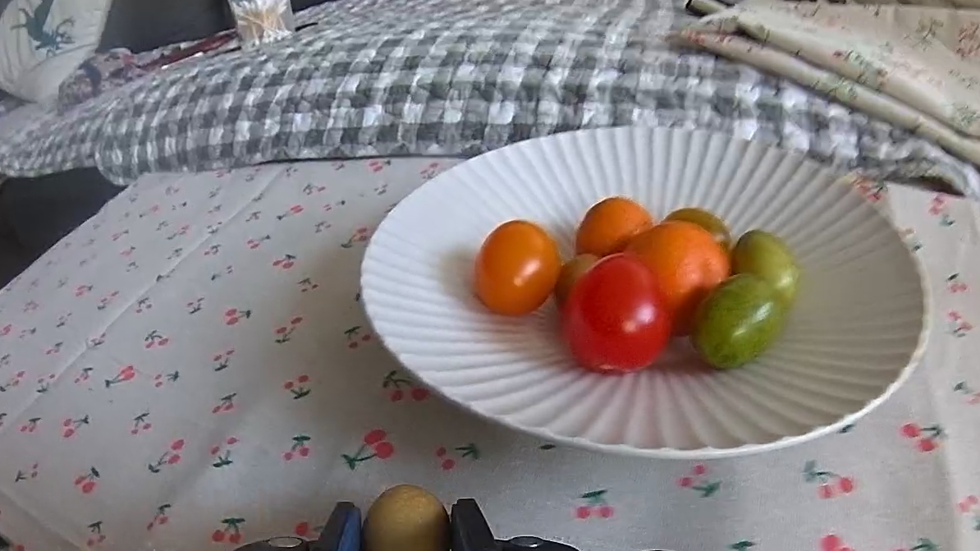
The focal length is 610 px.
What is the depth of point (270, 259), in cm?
33.4
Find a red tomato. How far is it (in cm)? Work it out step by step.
Position in the image: (615, 314)
Edges: (593, 266), (634, 369)
Size in pixels = √((634 − 593)² + (369 − 266)²) = 111 px
True size ≈ 3.5 cm
Depth = focal length × true size / size in pixels = 610 × 3.5 / 111 = 19.2 cm
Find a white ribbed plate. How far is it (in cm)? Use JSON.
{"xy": [858, 324], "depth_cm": 16.6}
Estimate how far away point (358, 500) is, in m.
0.20
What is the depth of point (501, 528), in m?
0.18
